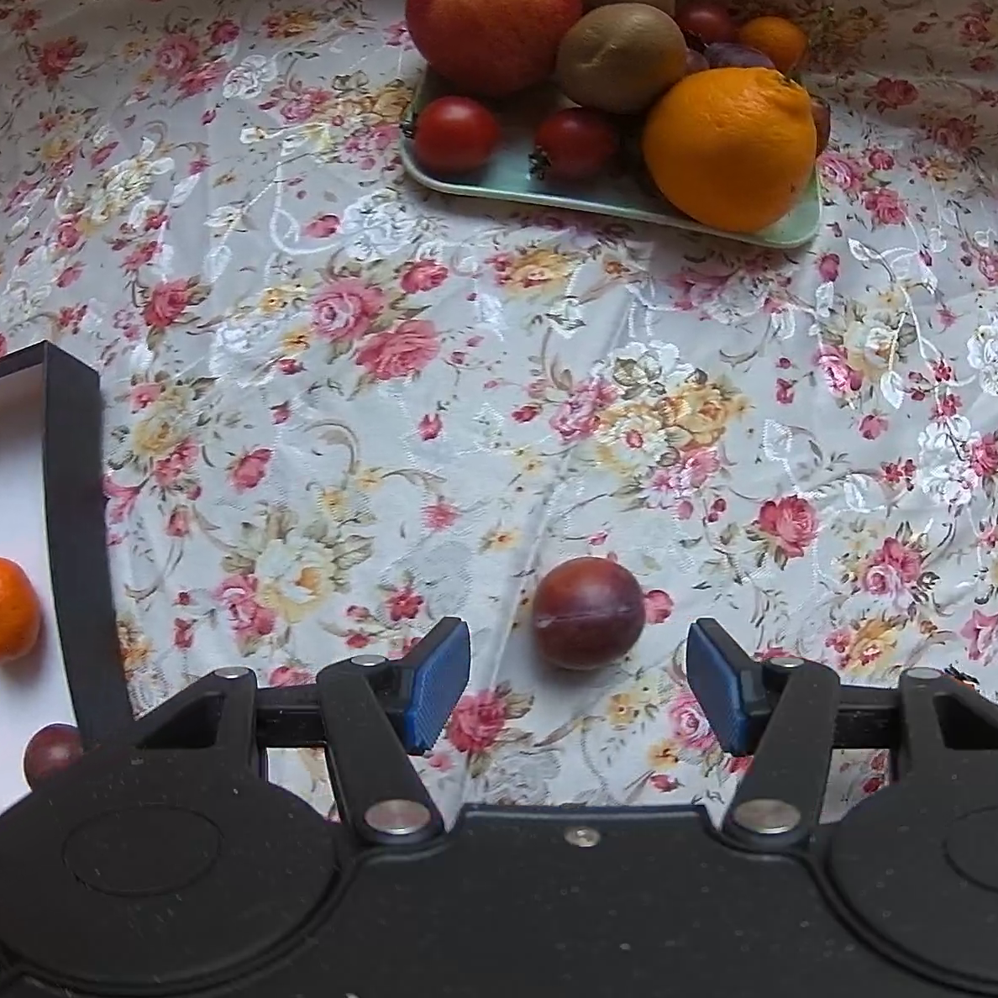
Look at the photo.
Operator: Which way should the black-rimmed white box @ (70,475) be pushed to move it toward the nearest side edge of the photo, left or right?
Robot: Left.
Operator: Sliding a ruler held flat across the picture from its top edge downward, which of the dark red plum or the apple does the ruler reach first?
Robot: The apple.
